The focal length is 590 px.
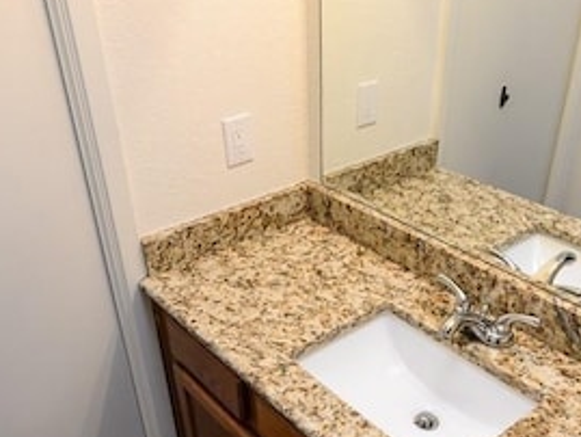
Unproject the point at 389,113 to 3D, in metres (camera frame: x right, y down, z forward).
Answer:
(0.26, -0.26, 1.60)

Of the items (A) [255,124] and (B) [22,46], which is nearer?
(B) [22,46]

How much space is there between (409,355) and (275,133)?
2.26 feet

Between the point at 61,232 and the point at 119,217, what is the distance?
136 mm

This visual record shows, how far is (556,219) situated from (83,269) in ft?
3.56

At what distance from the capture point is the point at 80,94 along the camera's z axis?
50.2 inches

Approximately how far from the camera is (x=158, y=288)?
1457 mm

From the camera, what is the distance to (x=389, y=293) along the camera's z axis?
139cm

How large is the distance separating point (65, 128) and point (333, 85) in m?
0.68

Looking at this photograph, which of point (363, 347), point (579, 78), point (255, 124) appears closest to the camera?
point (579, 78)

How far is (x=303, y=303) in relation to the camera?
1361 millimetres

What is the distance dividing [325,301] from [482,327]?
0.37 metres

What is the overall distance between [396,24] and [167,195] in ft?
2.32

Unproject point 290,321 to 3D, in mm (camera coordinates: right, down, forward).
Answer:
(1, 237, 1303)

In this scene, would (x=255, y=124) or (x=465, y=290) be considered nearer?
(x=465, y=290)

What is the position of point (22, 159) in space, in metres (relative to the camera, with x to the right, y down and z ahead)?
(-0.56, -0.12, 1.29)

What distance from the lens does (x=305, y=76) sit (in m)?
1.62

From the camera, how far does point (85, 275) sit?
1.45m

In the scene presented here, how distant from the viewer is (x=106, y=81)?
4.26 ft

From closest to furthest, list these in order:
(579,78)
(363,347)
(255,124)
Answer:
(579,78)
(363,347)
(255,124)

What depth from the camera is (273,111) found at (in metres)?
1.58

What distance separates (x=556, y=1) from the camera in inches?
45.9

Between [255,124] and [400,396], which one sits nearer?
[400,396]
